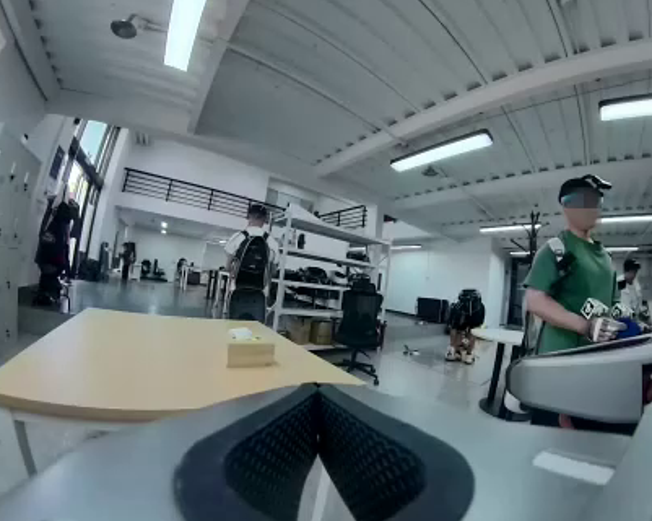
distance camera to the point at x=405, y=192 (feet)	14.1
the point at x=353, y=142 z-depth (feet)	9.6
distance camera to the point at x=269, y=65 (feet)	5.8
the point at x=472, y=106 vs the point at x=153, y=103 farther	point at x=153, y=103
